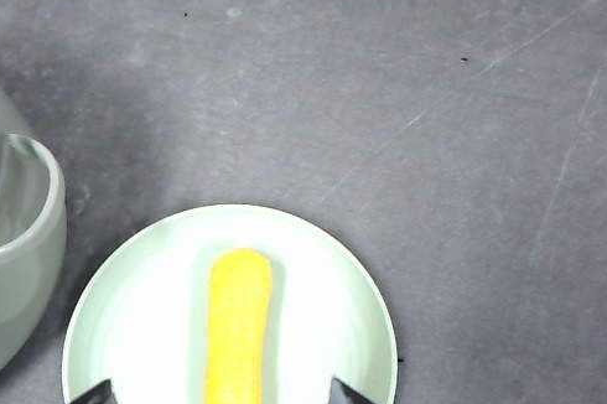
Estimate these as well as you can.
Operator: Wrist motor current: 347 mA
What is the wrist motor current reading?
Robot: The wrist motor current is 347 mA.
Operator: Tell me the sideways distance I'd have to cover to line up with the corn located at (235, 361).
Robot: I'd say 8 mm right.
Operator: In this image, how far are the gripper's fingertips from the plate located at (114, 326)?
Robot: The plate located at (114, 326) is 239 mm away.
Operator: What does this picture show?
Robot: A long yellow object that looks like corn lies on a pale green plate on a grey surface, with part of a pale bowl-like container at the left and two dark gripper tips at the bottom edge.
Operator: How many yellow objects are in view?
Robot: One
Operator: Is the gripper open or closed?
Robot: It is open.
